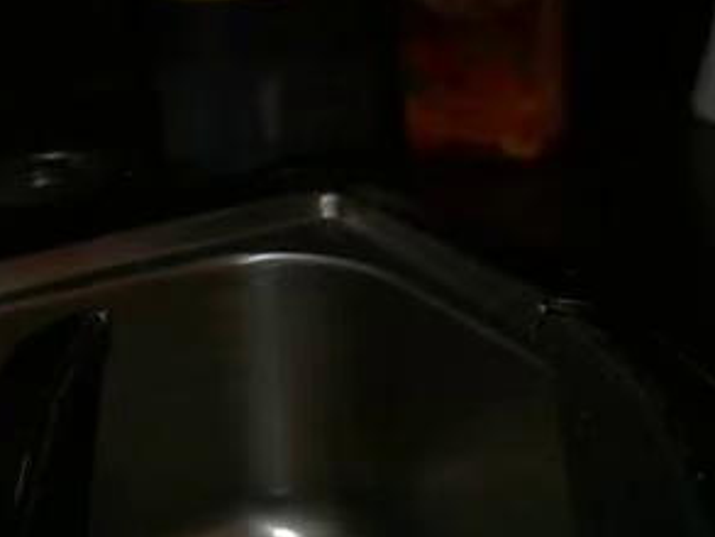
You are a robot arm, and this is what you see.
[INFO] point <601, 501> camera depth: 0.10 metres
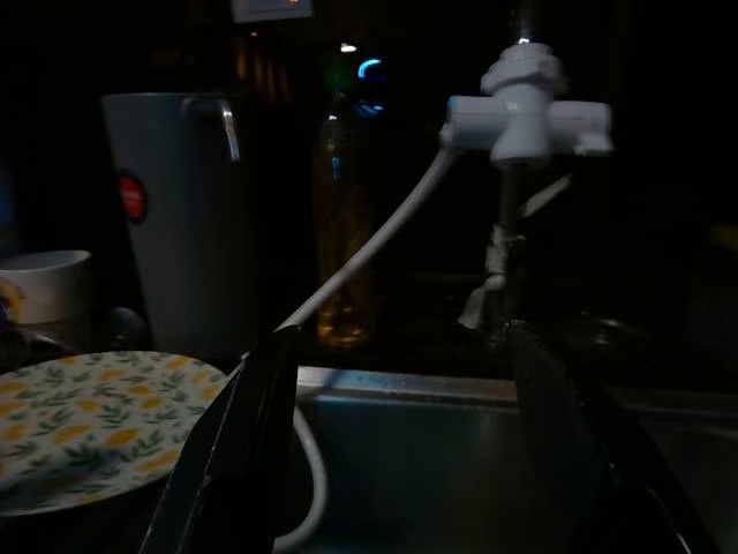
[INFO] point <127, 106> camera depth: 0.37 metres
